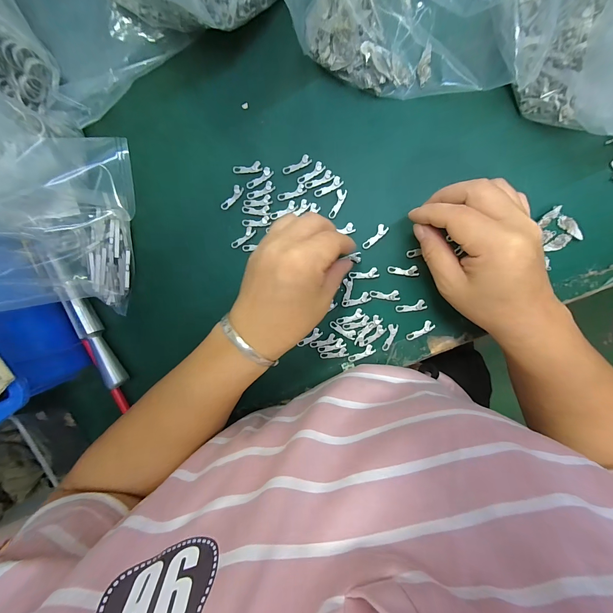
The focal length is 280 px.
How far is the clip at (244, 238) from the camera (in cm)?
27.6
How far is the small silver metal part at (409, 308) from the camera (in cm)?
27.0
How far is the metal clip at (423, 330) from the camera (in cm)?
27.3
